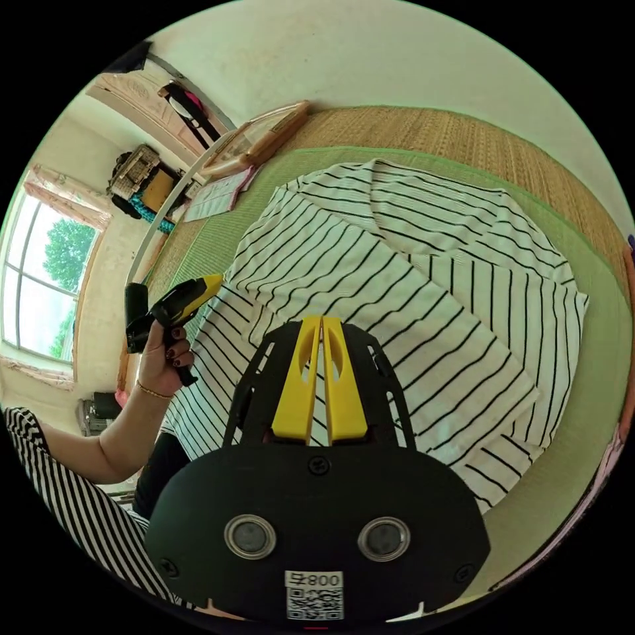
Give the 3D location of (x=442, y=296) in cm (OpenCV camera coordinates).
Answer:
(12.6, -2.6, 16.3)

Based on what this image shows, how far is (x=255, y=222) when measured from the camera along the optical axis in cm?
29.3

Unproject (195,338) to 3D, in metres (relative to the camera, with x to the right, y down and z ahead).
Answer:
(-0.239, 0.034, 0.308)

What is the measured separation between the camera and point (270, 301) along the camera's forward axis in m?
0.241

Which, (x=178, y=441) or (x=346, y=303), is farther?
(x=178, y=441)

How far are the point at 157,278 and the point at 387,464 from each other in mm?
747

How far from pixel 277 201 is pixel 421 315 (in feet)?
1.004

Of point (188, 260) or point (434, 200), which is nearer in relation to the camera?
point (434, 200)

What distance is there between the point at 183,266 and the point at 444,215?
568 millimetres

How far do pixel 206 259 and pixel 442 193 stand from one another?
460 mm

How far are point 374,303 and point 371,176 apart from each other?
0.205 m

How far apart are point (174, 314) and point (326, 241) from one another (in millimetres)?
223

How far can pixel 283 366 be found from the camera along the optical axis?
0.267 feet

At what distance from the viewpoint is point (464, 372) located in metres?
0.144

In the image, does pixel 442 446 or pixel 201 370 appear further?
pixel 201 370

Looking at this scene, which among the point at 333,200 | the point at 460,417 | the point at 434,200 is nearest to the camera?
the point at 460,417

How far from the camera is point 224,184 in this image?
0.413m

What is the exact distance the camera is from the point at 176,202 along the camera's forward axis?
1.233 m

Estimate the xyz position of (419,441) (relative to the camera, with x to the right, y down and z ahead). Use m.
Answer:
(0.101, 0.121, 0.147)

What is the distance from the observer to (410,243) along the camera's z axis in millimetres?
193

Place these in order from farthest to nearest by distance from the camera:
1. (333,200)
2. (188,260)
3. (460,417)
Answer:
(188,260), (333,200), (460,417)

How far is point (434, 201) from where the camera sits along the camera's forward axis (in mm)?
188

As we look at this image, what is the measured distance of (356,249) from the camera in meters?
0.210
